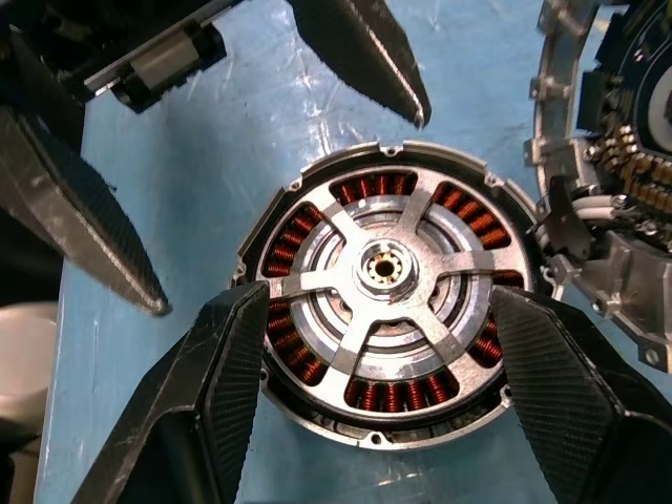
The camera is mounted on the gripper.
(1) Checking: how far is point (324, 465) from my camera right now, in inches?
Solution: About 5.3 inches.
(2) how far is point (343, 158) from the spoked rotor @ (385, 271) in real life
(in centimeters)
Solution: About 4.3 centimeters.
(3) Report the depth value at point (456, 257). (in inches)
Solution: About 4.7 inches.
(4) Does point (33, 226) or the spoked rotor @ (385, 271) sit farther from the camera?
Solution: The spoked rotor @ (385, 271).
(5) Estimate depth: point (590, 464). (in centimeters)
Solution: About 6.3 centimeters.
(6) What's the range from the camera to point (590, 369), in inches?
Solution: About 2.6 inches.
